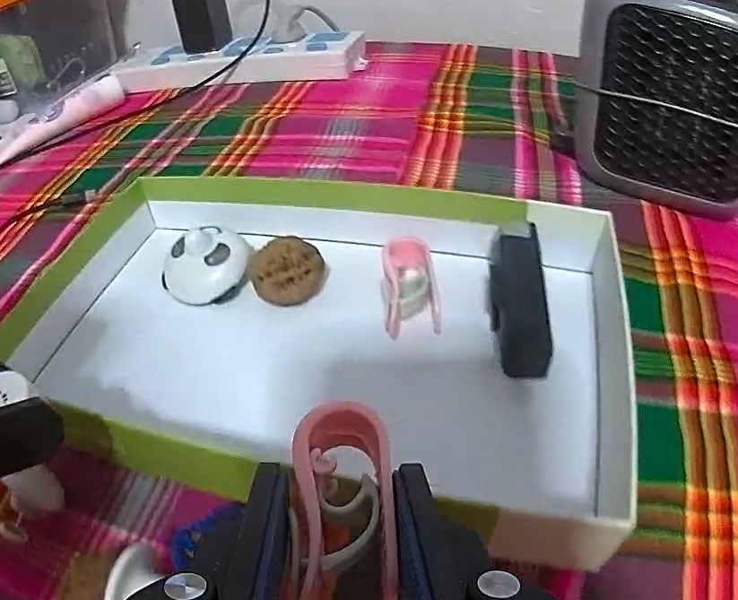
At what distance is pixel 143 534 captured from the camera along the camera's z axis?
16.6 cm

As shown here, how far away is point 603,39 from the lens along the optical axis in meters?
0.245

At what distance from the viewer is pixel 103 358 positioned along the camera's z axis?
0.226 metres

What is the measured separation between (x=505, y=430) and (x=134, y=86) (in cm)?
49.0

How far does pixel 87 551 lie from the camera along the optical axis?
0.160 meters

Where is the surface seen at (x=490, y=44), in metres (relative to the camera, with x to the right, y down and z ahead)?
(0.136, -0.283, 0.554)

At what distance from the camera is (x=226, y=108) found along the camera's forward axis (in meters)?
0.424

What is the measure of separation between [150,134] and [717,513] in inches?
17.44

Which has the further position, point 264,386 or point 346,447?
point 264,386

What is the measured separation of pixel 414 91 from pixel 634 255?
241 millimetres

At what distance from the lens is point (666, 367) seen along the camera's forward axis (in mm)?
204

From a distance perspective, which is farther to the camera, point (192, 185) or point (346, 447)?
point (192, 185)

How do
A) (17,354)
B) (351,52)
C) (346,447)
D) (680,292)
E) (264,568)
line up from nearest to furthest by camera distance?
1. (264,568)
2. (346,447)
3. (17,354)
4. (680,292)
5. (351,52)

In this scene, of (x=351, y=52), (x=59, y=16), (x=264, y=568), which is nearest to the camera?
(x=264, y=568)

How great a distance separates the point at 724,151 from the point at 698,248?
56 millimetres

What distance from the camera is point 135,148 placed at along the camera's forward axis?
1.286ft

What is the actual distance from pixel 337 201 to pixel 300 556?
182 millimetres

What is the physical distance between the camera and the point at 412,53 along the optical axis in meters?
0.501

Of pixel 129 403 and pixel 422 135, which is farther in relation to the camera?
pixel 422 135

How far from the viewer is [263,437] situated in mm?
193

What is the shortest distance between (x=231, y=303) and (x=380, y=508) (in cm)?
15.7

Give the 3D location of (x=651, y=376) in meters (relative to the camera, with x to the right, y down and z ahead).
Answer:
(0.115, 0.029, 0.202)

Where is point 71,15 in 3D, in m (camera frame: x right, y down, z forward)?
(-0.344, -0.347, 0.524)
